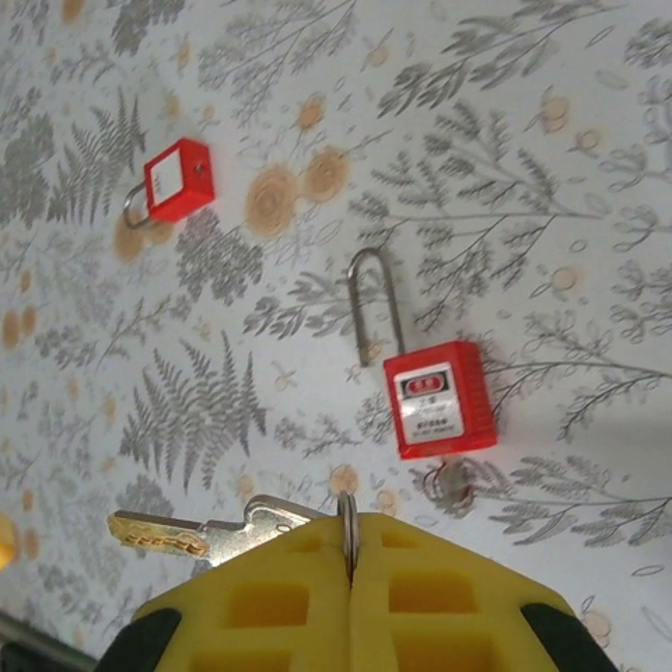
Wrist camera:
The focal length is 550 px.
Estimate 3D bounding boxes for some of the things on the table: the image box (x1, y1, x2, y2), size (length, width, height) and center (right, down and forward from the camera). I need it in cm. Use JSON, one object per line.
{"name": "red padlock", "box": [347, 248, 498, 459], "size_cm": [9.2, 4.3, 2.1], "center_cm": [4.0, 0.6, 24.1]}

